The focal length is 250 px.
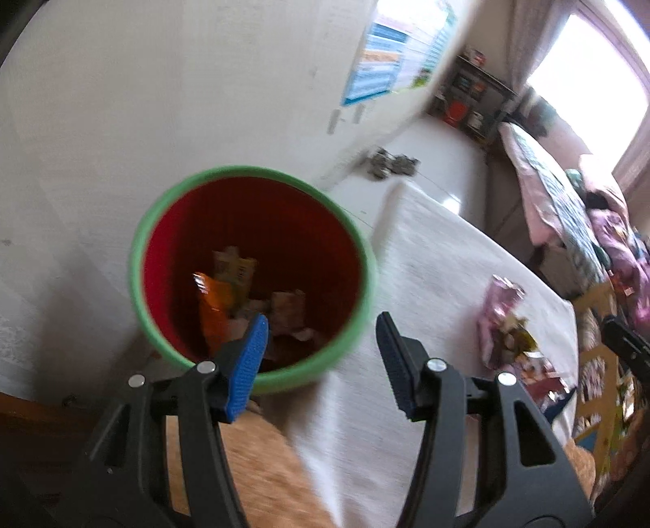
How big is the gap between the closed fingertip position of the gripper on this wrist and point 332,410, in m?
0.12

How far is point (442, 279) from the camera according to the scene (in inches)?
11.96

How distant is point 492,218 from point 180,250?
4.345 ft

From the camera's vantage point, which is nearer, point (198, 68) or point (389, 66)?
point (198, 68)

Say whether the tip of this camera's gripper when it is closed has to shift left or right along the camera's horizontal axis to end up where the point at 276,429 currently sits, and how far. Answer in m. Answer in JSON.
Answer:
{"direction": "left", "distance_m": 0.038}

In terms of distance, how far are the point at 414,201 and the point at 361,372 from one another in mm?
274

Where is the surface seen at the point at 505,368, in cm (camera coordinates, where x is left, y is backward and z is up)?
(-21.0, -21.0, -13.0)

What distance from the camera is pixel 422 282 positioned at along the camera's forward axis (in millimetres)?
292

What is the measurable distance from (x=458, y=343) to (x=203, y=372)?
28.3 centimetres

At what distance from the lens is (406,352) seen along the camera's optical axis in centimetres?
8.4

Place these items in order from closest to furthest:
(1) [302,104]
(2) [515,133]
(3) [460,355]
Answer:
1. (3) [460,355]
2. (1) [302,104]
3. (2) [515,133]

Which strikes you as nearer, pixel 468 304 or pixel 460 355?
pixel 460 355

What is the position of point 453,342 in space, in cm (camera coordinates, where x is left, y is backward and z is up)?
(-15.3, -25.6, -10.3)

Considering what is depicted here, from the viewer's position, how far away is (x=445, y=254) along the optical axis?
0.33m

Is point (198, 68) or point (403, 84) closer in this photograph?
point (198, 68)

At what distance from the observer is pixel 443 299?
0.29m

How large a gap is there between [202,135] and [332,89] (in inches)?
15.11

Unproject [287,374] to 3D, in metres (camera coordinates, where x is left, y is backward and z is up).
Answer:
(0.027, -0.169, -0.088)

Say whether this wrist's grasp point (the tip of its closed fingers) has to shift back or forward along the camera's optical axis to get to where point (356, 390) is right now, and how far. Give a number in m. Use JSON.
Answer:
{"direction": "forward", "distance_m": 0.075}

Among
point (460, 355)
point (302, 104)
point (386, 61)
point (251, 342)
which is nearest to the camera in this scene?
point (251, 342)

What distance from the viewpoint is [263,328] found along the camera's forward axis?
112 millimetres

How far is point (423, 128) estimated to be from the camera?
1.72 meters

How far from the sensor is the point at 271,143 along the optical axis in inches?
19.60

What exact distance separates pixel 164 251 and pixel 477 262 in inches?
17.12

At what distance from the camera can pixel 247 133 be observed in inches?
16.13

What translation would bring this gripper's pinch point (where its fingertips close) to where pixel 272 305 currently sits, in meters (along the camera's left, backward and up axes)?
(0.080, -0.253, -0.043)

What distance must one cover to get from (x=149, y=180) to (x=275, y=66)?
0.919ft
